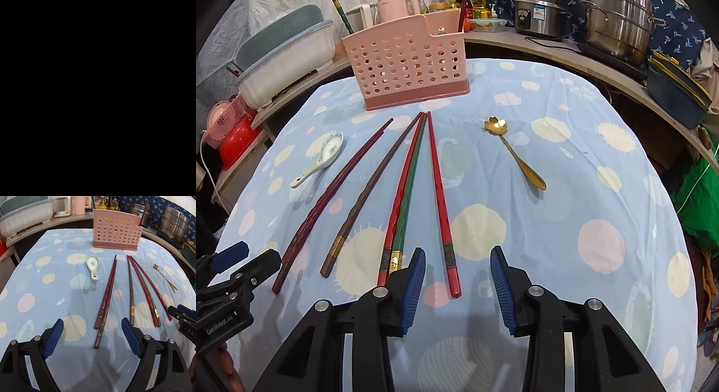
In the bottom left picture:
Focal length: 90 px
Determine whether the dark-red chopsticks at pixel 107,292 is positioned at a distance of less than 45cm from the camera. Yes.
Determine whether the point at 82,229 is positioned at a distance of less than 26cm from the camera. No.
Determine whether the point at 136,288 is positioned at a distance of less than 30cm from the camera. Yes.
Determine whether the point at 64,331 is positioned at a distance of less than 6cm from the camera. No.
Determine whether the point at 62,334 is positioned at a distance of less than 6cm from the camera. No.
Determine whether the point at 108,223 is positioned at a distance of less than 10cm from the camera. No.
